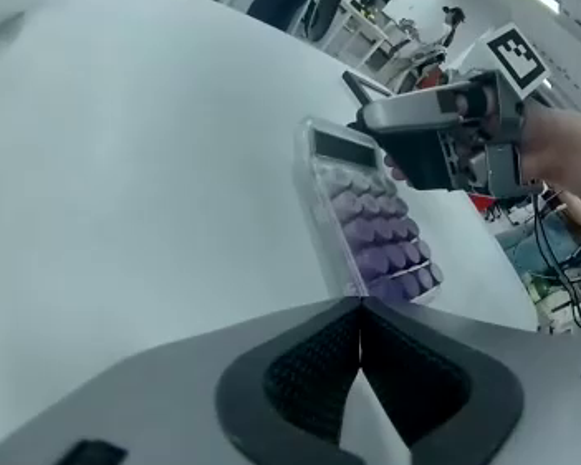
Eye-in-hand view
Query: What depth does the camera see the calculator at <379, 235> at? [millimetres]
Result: 170 millimetres
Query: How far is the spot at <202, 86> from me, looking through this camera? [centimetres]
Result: 17.7 centimetres
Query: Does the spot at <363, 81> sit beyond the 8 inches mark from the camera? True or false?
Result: True
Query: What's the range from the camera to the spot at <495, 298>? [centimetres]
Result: 29.2 centimetres
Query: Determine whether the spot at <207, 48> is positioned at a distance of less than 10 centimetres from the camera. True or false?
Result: False
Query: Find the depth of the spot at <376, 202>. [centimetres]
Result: 17.7 centimetres
